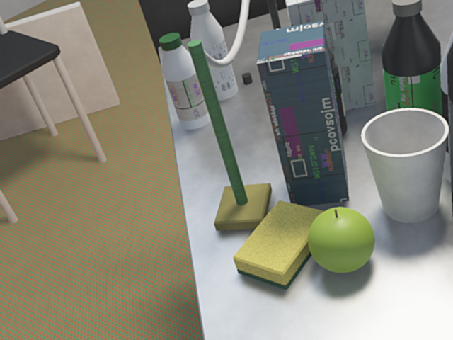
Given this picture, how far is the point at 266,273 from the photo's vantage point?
600mm

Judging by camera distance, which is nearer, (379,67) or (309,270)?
(309,270)

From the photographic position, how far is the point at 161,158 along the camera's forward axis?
6.938 ft

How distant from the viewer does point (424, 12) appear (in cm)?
101.5

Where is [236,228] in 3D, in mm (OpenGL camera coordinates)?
(12, -67, -687)

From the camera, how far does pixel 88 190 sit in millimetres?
2063

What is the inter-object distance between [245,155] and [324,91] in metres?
0.228

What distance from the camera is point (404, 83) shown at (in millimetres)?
656

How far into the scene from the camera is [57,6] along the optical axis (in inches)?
153.42

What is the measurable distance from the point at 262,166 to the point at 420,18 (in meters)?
0.265

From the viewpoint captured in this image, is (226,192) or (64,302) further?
(64,302)

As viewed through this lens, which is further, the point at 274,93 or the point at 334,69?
the point at 334,69

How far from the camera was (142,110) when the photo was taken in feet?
7.992

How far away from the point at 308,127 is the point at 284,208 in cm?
9.7

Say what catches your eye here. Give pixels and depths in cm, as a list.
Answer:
- bottle [411, 61]: 63.7 cm

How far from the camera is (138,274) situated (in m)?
1.664

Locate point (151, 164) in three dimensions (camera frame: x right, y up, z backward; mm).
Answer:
(-266, 19, -2098)

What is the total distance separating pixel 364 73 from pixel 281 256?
318mm
